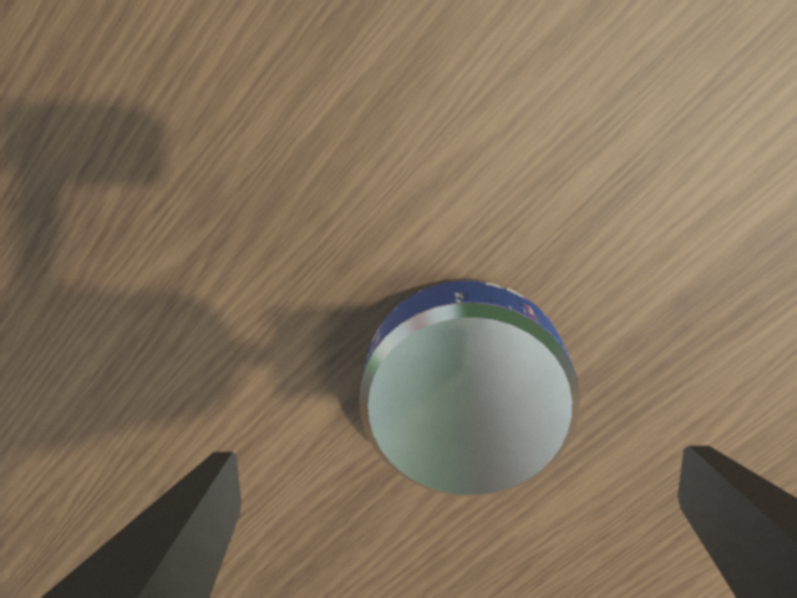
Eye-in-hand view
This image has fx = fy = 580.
Q: I need the offset from my fingertips to the point at (82, 112) along my own left/right, up/down and forward/back axes.
A: 13.7 centimeters to the left, 7.4 centimeters up and 13.3 centimeters forward in the gripper frame.
Q: In gripper-forward terms, how far away is the can from the tips?
A: 9.5 centimeters from the fingertips.
Q: How far does the arm still need to advance before the fingertips are even with the point at (392, 1)?
A: Close to 12.3 centimeters.
Q: How much more must the gripper move forward for its fingers to be level with the point at (720, 42)?
A: Roughly 11.7 centimeters ahead of the tips.
Q: Should you shift left or right to be lined up with the can?
A: That's right.
